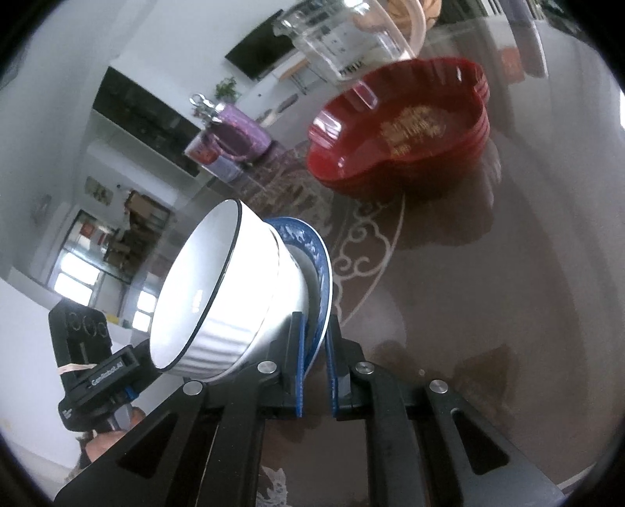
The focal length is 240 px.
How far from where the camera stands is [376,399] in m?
0.06

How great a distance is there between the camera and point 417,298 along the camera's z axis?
5.61 inches

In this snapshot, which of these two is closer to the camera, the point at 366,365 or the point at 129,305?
the point at 366,365

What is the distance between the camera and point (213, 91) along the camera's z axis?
230.3 centimetres

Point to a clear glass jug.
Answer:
(344, 43)

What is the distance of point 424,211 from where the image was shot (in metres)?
0.17

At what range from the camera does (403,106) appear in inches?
7.86

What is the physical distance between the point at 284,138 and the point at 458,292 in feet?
1.30

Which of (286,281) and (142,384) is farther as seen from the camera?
(142,384)

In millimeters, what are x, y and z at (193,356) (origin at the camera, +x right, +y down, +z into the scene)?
(-49, 41, 87)

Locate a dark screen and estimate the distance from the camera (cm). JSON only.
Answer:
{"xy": [262, 55], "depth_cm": 195.0}

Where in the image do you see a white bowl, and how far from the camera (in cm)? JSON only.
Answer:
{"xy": [219, 296], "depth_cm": 8.8}

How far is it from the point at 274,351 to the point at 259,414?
33 mm

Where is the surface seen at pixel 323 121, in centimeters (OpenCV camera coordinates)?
(1.5, -14.5, 22.6)

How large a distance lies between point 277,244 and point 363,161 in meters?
0.13

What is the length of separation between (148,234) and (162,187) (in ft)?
3.05

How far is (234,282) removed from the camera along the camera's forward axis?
94 millimetres

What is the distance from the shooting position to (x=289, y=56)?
1980 millimetres

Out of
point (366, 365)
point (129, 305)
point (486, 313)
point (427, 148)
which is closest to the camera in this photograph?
point (366, 365)

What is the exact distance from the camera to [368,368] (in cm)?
7.8
